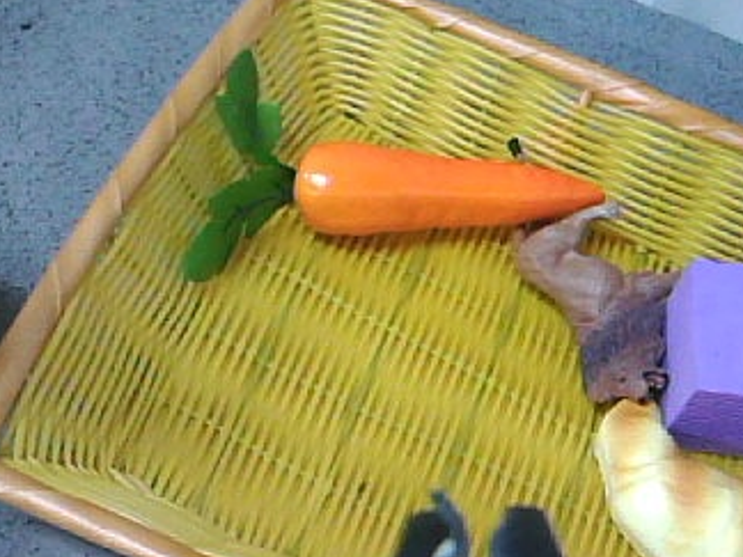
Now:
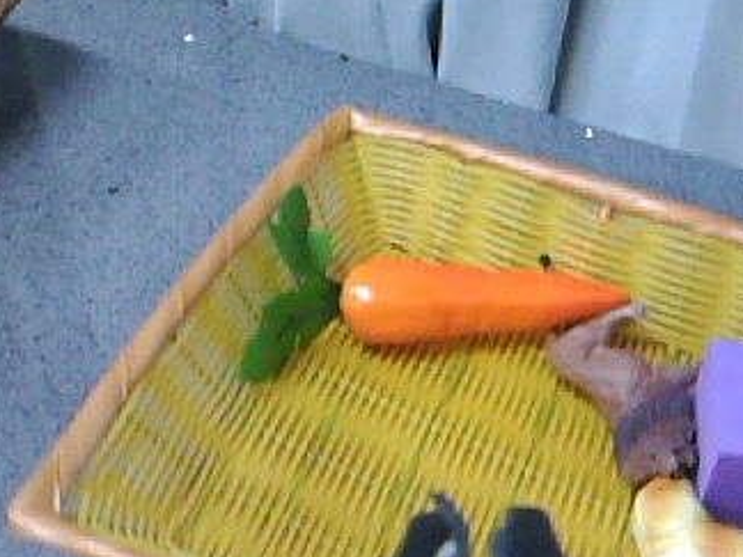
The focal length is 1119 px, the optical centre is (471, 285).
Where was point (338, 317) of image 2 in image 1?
[289, 203]
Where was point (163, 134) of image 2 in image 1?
out of view
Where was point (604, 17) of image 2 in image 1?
out of view
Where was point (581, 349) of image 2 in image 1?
[552, 254]
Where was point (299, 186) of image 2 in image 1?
[247, 51]
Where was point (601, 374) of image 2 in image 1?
[572, 284]
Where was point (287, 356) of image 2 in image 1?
[233, 246]
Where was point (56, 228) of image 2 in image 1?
out of view
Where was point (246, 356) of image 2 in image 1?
[190, 253]
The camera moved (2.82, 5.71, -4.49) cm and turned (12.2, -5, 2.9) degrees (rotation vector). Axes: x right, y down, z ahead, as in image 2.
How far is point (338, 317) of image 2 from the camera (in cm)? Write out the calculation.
Same point in image 1: (289, 203)
Lens distortion: small
Without the rotation = (289, 203) rotated by (-12.2, 5, -2.9) degrees = (390, 449)
Disparity in y = 449 - 317 = 132 px
Pixels from centre = 449 - 285 = 164 px
Depth = (focal length * move down - pixels from centre * move ahead) / disparity = (1119 * 5.71 - 164 * (-4.49)) / 132 = (6389.49 - (-736.36)) / 132 = 7125.85 / 132 = 54.0 cm
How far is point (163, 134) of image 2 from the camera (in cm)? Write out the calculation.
Same point in image 1: out of view, so can't triangulate
Depth by eye ≈ 65.7 cm
